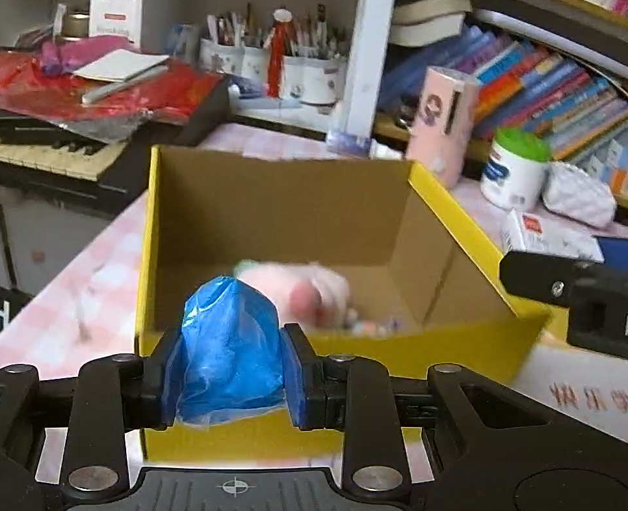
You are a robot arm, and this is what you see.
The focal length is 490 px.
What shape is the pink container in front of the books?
Tall cylinder
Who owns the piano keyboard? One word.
Unknown
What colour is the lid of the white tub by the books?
Bright green
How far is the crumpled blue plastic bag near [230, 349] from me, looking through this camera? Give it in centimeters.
13
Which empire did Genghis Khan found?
The Mongol Empire
